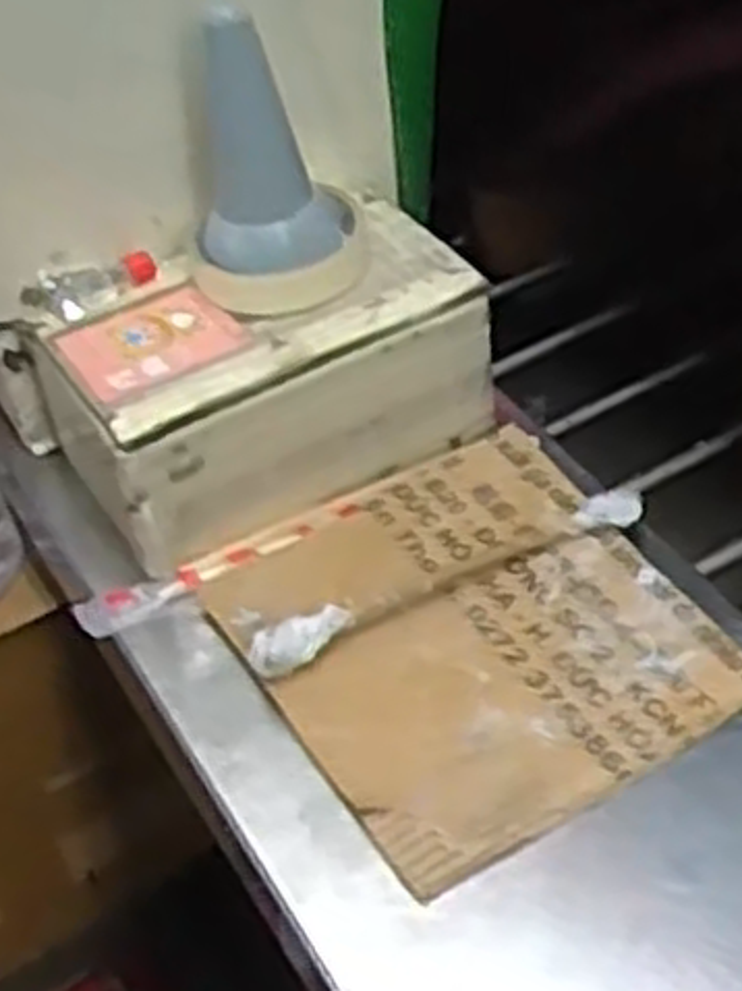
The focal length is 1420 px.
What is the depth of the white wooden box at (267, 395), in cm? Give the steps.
Edges: (67, 460), (481, 276)
Actual size ≈ 22.0 cm
Apparent size = √((481 − 67)² + (460 − 276)²) = 453 px
Depth = focal length × actual size ÷ apparent size = 1420 × 22.0 ÷ 453 = 69.0 cm
